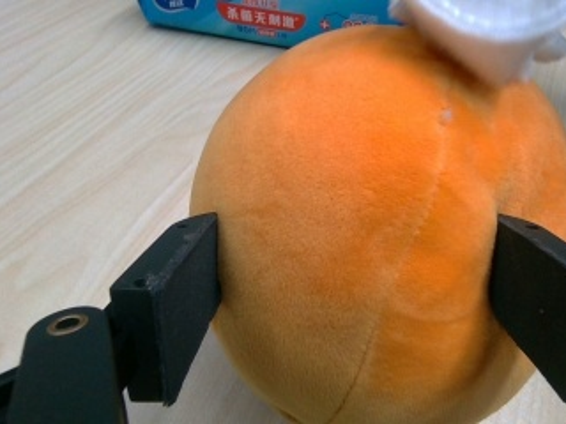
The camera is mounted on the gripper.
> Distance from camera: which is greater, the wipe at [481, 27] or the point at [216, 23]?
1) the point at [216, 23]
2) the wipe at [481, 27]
1) the point at [216, 23]
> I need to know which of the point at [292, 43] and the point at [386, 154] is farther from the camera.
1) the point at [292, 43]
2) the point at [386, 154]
1) the point at [292, 43]
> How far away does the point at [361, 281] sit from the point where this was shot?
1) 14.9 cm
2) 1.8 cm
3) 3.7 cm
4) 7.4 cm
4) 7.4 cm
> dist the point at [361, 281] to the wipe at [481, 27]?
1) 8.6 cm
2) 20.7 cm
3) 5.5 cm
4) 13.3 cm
3) 5.5 cm
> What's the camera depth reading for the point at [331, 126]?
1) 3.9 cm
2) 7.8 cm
2) 7.8 cm
